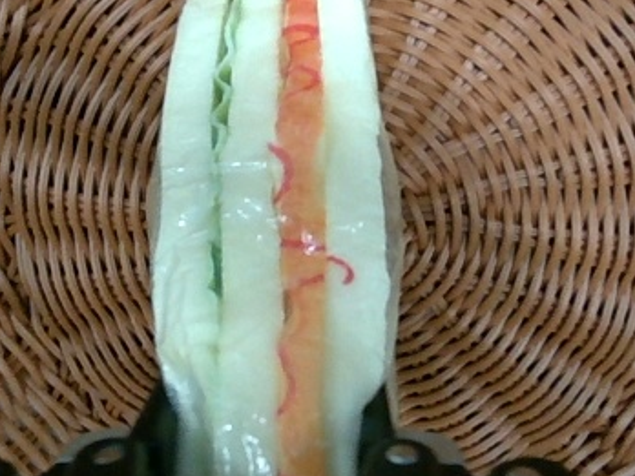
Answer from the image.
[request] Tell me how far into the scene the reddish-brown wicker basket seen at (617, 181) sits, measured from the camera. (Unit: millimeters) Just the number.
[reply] 202
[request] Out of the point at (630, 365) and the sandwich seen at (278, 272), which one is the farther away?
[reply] point at (630, 365)
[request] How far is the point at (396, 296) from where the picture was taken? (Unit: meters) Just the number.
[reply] 0.149
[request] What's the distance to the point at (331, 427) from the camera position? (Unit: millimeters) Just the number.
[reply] 132
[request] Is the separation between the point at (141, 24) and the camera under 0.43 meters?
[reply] Yes
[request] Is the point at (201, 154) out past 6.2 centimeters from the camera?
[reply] Yes
